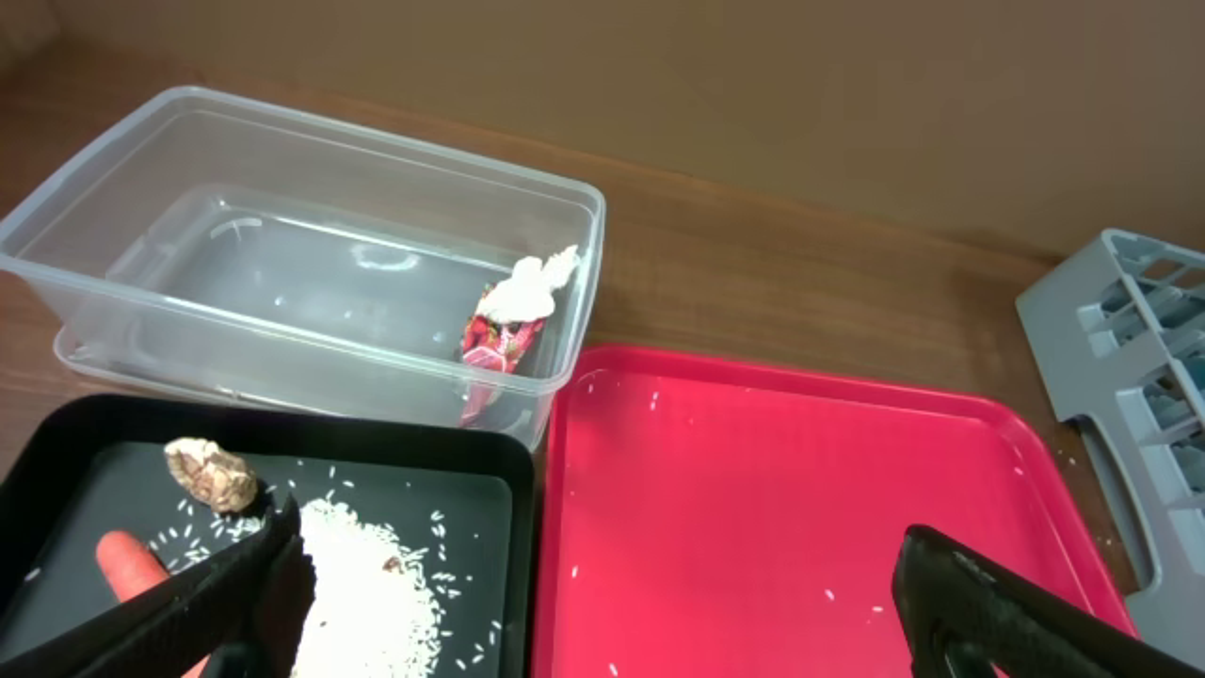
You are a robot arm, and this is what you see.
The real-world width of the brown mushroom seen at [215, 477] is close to 3.2 cm.
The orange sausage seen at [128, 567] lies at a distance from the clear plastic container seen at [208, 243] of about 25.4 cm.
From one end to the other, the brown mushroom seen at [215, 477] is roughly 5.7 cm.
